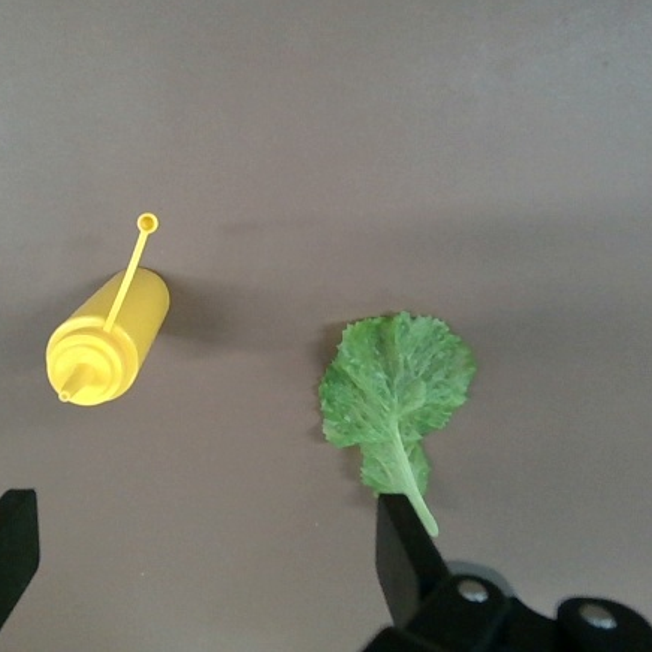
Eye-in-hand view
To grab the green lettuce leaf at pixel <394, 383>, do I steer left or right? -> right
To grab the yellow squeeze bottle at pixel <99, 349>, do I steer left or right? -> left
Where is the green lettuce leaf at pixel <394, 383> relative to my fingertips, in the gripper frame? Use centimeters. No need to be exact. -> 12 right, 4 down, 26 forward
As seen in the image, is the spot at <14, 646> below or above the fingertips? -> below
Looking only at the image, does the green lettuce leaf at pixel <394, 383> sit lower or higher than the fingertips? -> higher
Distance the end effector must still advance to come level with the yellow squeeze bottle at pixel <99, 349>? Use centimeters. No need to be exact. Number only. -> 12
